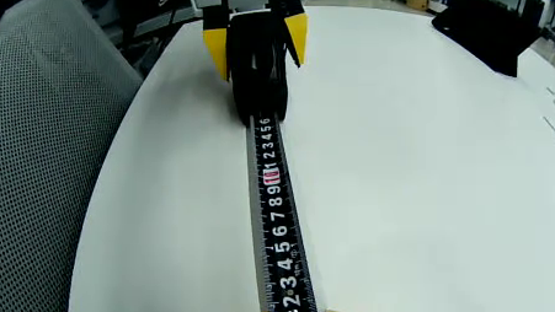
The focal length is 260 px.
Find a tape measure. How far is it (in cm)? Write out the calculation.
Pixel: (275, 221)
Edge pixels: (255, 235), (299, 226)
Size in the image = √((299 - 255)² + (235 - 226)²) = 45 px
True size ≈ 2.5 cm
Depth = focal length · true size / size in the image = 260 · 2.5 / 45 = 14.4 cm
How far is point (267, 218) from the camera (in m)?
0.152
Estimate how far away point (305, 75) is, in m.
0.270
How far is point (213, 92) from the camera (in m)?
0.255
